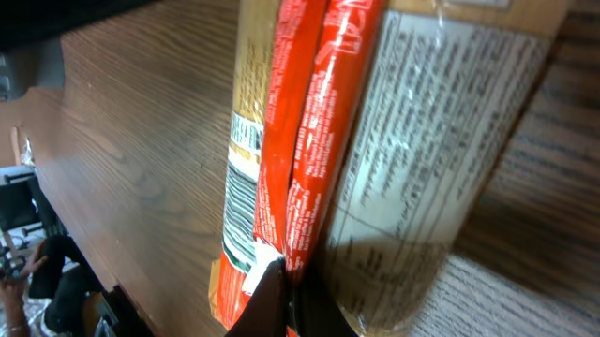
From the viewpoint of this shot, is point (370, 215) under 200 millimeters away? Yes
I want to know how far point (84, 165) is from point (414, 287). 394 millimeters
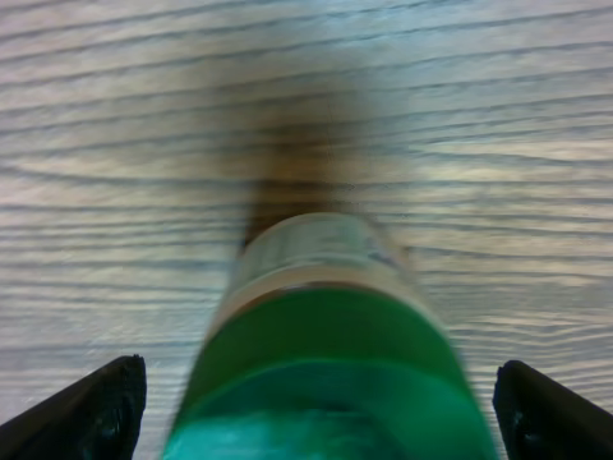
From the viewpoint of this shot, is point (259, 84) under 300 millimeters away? Yes
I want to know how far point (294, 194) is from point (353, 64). 46 millimeters
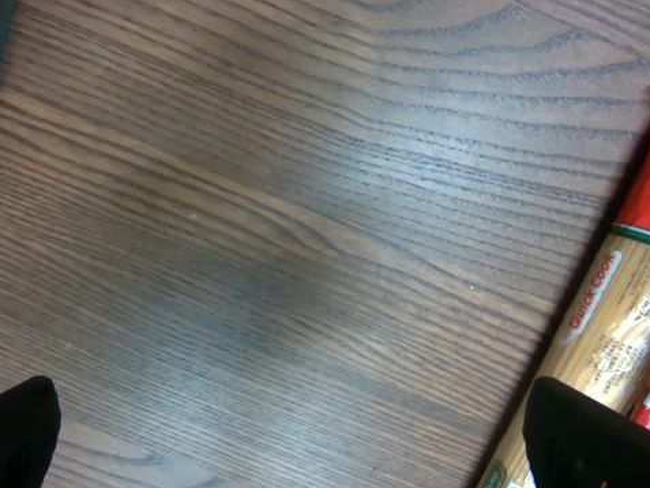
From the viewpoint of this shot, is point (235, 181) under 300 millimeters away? Yes
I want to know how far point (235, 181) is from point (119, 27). 90 millimeters
